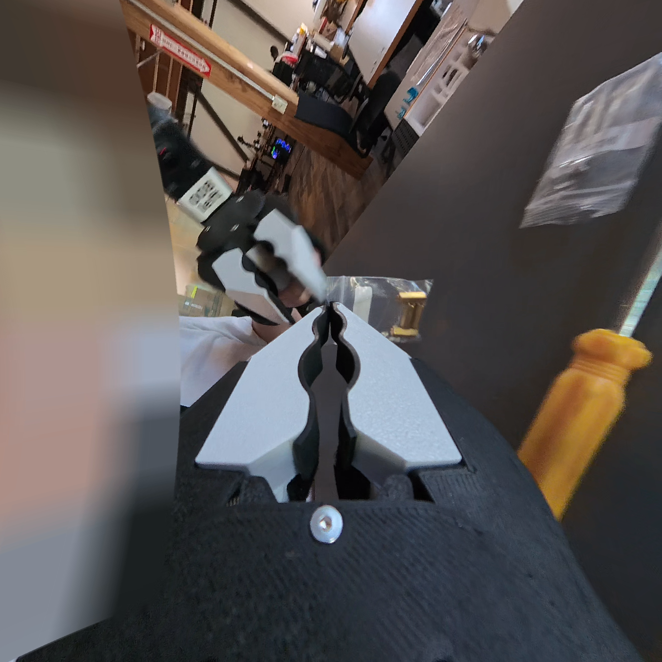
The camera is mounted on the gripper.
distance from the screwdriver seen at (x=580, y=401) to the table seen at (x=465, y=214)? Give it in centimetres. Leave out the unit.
12.2
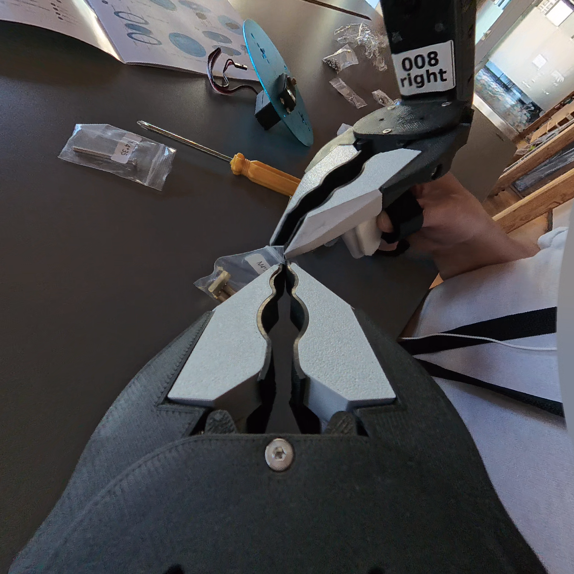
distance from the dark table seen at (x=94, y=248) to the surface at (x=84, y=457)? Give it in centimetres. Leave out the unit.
12.7
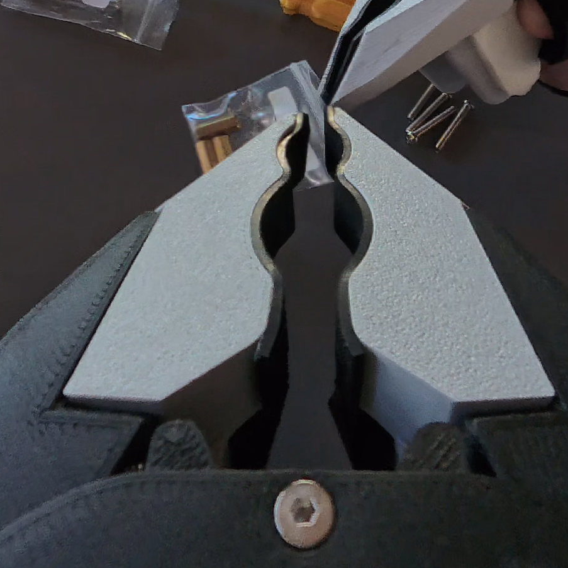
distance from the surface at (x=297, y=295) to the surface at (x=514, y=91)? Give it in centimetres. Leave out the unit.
10.5
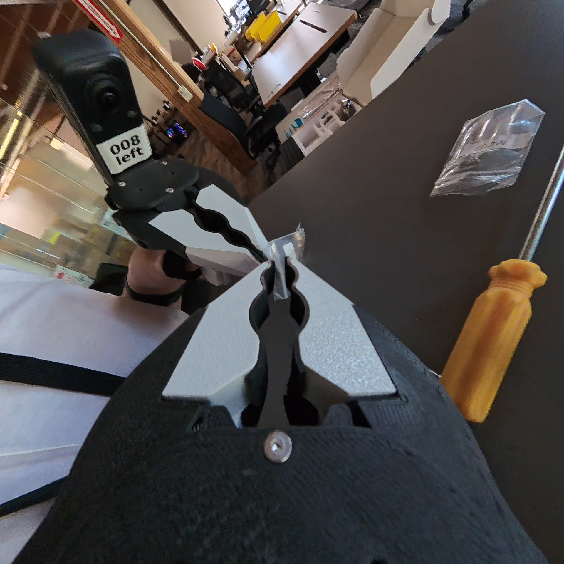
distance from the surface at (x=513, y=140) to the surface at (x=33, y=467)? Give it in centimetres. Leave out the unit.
32.7
